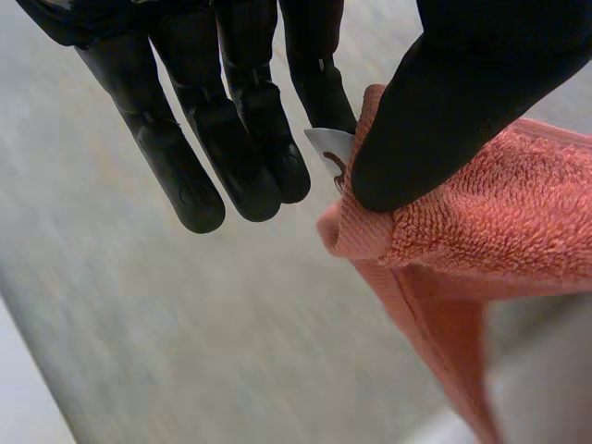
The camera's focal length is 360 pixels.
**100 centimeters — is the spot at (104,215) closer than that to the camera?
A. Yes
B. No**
A.

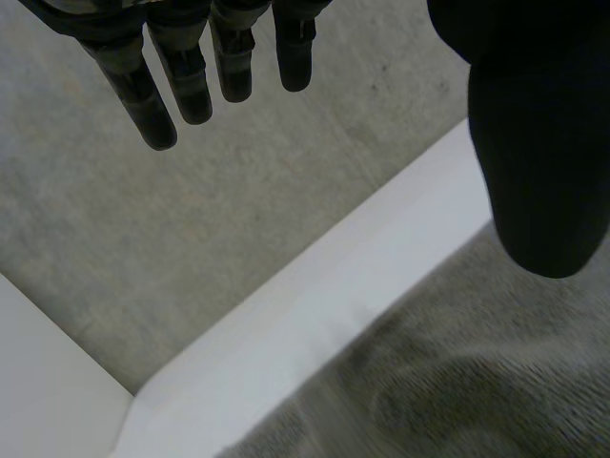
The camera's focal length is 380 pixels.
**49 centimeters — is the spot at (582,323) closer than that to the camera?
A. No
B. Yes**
B.

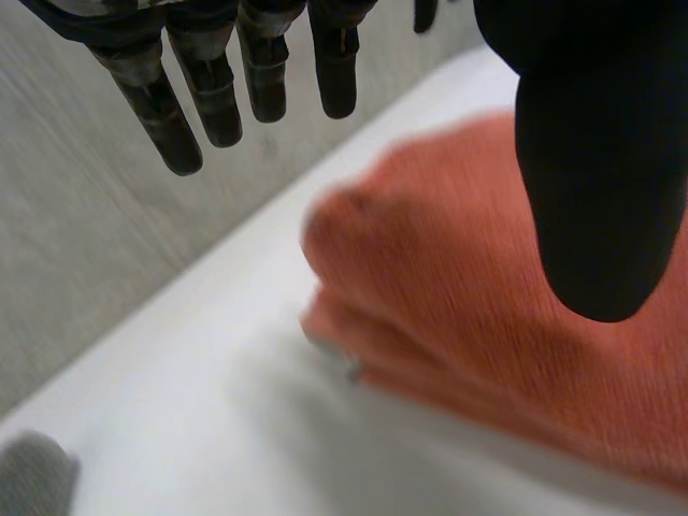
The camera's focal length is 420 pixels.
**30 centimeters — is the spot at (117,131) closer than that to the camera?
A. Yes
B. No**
B.

